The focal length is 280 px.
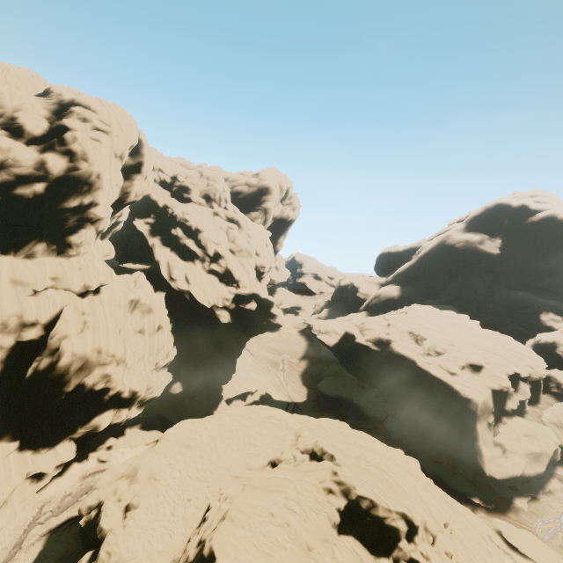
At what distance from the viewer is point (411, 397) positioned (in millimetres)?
42000

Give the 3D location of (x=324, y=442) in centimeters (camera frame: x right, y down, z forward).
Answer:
(300, 1134, 1978)

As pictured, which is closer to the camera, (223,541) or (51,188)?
(223,541)

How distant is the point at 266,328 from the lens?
4978 cm

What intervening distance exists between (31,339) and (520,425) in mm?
55101

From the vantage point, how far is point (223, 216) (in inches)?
2247

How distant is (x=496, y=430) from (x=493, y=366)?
9.14 m

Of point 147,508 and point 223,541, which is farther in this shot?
point 147,508

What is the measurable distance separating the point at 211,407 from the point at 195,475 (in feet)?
85.2

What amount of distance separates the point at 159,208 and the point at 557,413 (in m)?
70.1

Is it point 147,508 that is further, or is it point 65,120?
point 65,120

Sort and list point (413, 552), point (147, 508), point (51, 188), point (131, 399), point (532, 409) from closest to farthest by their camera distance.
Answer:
1. point (413, 552)
2. point (147, 508)
3. point (51, 188)
4. point (131, 399)
5. point (532, 409)

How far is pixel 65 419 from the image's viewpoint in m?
28.0

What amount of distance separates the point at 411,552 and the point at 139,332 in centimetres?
3308

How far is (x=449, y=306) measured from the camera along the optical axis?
62312 mm

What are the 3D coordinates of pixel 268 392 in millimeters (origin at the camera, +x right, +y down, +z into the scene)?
(-2688, 23447, 59312)

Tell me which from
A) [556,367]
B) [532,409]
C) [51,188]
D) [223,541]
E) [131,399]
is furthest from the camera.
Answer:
[556,367]

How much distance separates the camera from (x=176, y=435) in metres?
25.5

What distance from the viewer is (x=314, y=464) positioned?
18.3 meters

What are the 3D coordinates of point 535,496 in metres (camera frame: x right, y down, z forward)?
(28.12, 23.83, 31.19)

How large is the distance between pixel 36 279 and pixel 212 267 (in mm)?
25849

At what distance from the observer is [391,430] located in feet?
144

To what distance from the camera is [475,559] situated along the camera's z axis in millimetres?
20312
